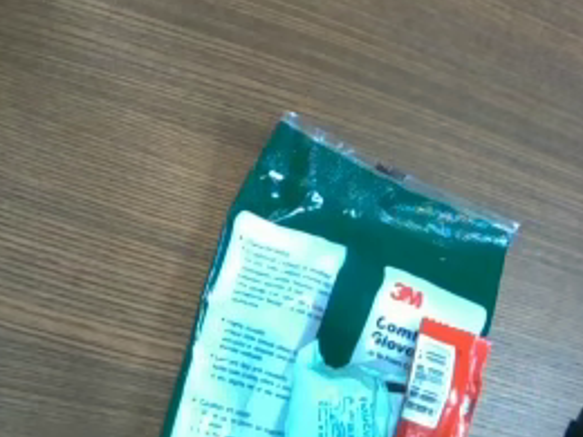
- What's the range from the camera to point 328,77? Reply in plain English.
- Point 328,77 is at a depth of 13.1 inches.
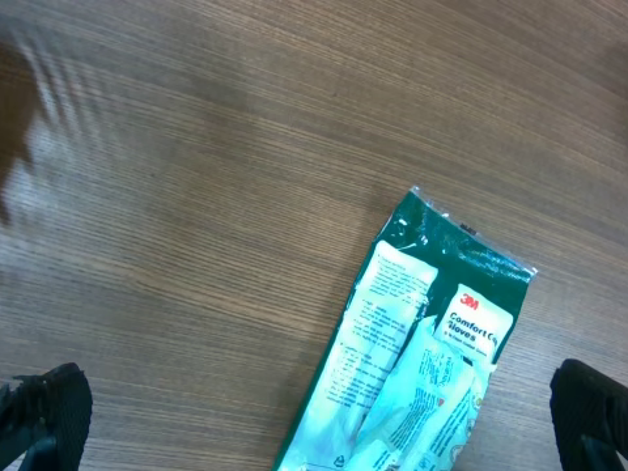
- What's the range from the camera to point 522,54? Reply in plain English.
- Point 522,54 is at a depth of 14.1 inches.
